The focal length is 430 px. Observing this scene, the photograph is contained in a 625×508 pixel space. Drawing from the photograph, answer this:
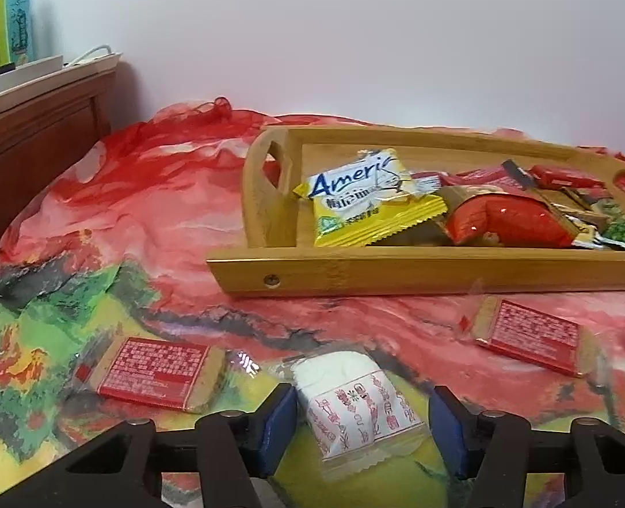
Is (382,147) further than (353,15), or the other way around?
(353,15)

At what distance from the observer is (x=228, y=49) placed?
59.8 cm

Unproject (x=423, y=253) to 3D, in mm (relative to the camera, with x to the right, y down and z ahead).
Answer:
(54, -1, 207)

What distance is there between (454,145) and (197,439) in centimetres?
41.0

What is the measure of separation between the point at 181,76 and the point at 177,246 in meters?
0.463

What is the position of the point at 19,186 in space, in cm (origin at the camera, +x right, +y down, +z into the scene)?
(-31.8, -7.8, 38.2)

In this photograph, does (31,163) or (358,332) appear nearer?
(358,332)

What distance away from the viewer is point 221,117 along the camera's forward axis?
2.049 ft

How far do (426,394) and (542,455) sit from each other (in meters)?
0.089

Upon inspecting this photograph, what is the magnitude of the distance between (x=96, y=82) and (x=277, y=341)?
511 mm

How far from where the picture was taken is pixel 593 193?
30.8 centimetres

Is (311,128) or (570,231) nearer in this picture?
(570,231)

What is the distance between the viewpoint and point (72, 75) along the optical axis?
0.466 meters

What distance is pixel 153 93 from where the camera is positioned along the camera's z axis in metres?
0.636

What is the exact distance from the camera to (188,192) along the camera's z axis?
33.4cm

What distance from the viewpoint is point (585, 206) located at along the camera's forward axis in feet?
0.998

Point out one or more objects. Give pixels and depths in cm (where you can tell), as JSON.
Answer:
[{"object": "yellow chip bag", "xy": [368, 197], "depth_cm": 24.7}, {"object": "wooden tray", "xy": [472, 271], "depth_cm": 21.1}, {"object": "wooden headboard shelf", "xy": [7, 147]}, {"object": "red packet", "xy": [507, 221], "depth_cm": 22.0}]

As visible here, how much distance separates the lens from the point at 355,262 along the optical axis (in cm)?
20.7
